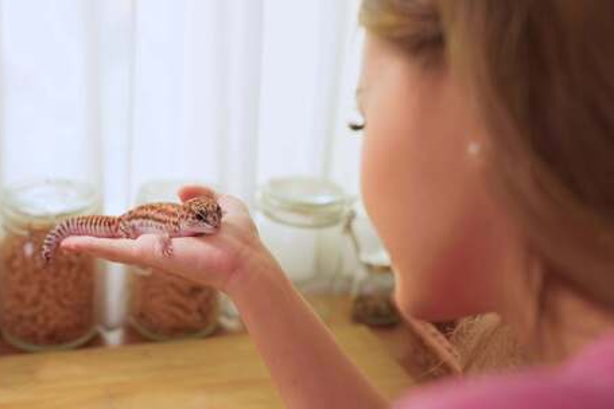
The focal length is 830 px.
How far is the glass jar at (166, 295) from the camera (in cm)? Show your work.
Edge pixels: (173, 180), (173, 339)
Physical size ≈ 21.3 cm
Size in pixels = 339 - 180 = 159 px
Depth = focal length · physical size / size in pixels = 830 · 21.3 / 159 = 111.2 cm
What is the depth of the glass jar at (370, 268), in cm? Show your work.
Edge pixels: (360, 209), (368, 326)
Physical size ≈ 17.3 cm
Size in pixels = √((368 - 360)² + (326 - 209)²) = 117 px
Depth = focal length · physical size / size in pixels = 830 · 17.3 / 117 = 122.7 cm
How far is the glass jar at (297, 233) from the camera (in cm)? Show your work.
Edge pixels: (303, 175), (303, 289)
Physical size ≈ 16.4 cm
Size in pixels = 289 - 175 = 114 px
Depth = focal length · physical size / size in pixels = 830 · 16.4 / 114 = 119.4 cm
